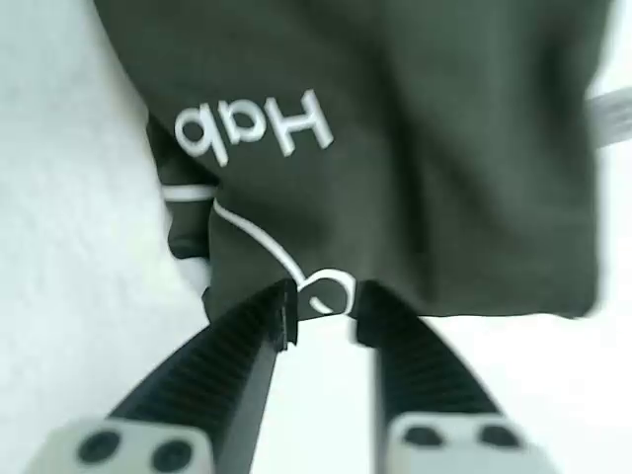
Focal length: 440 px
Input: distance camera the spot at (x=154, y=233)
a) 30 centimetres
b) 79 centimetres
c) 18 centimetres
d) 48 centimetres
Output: c
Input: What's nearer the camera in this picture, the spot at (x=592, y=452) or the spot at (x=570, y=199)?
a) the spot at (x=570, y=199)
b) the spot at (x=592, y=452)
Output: a
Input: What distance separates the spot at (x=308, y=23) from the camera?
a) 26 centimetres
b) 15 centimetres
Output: b
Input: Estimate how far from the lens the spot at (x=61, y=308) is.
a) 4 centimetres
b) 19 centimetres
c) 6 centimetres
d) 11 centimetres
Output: b
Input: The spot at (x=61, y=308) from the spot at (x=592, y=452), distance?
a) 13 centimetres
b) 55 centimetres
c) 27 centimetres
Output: c
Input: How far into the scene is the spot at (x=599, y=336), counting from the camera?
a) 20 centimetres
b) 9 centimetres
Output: a
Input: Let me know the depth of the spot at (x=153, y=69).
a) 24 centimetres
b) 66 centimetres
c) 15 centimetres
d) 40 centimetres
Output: c
